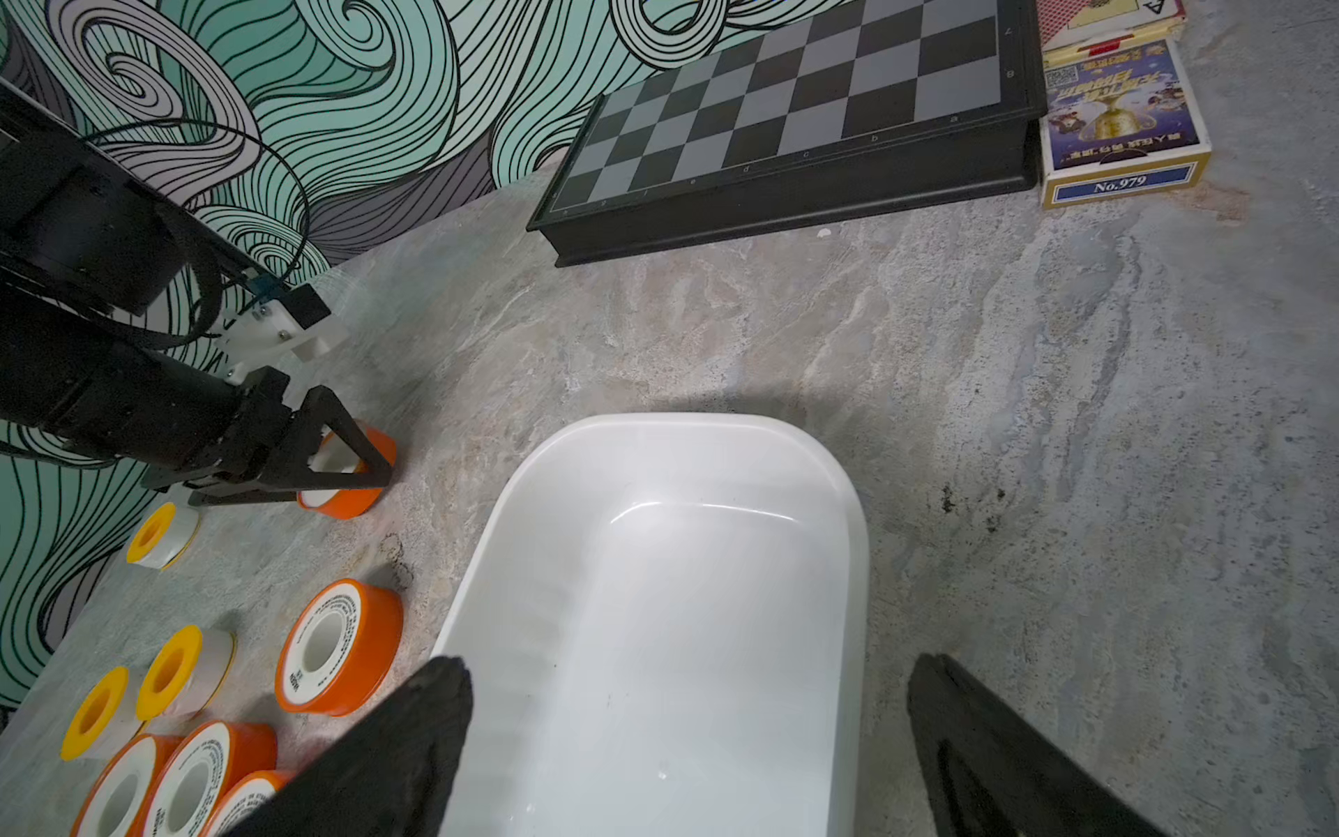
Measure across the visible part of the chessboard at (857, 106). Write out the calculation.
Actual span: about 35.3 cm
Edges: (567, 155), (1041, 76)
Apparent span = sqrt((1041 - 567)^2 + (155 - 76)^2) = 481 px
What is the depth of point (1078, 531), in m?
0.176
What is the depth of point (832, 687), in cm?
18.3
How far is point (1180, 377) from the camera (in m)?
0.186
